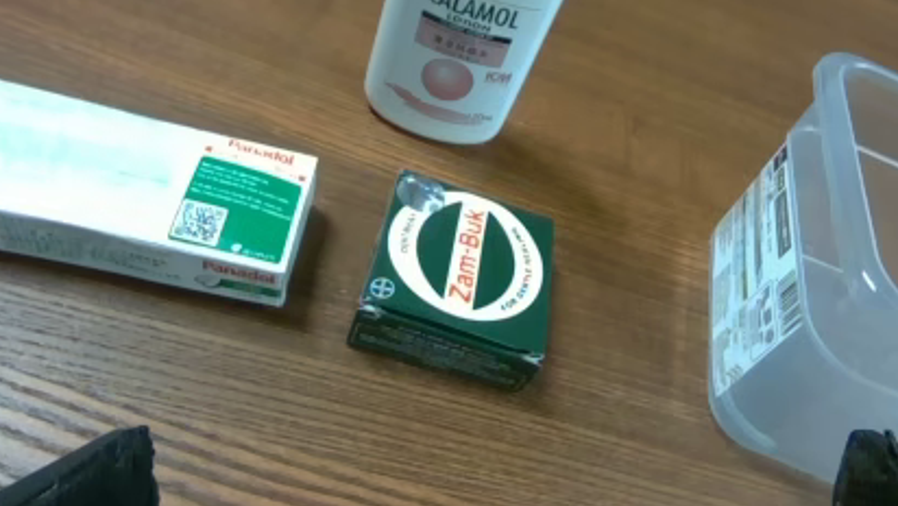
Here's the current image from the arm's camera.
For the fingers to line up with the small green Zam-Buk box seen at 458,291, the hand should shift thirteen millimetres to the left.
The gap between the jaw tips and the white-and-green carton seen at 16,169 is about one hundred eighty-eight millimetres.
